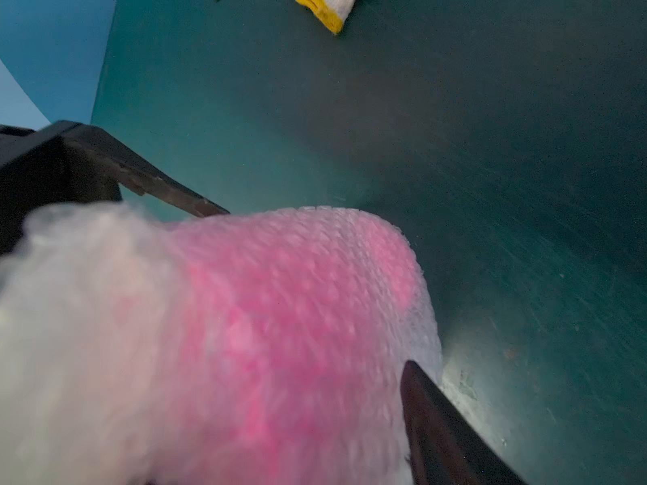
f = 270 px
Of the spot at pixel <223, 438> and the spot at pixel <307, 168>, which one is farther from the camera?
The spot at pixel <307, 168>.

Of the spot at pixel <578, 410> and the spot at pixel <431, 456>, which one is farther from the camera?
The spot at pixel <578, 410>.

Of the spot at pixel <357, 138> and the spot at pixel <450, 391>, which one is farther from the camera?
The spot at pixel <357, 138>.

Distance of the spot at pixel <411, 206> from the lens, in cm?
20.0 centimeters.

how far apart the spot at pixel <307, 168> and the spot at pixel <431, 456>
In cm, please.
20.1 centimeters.

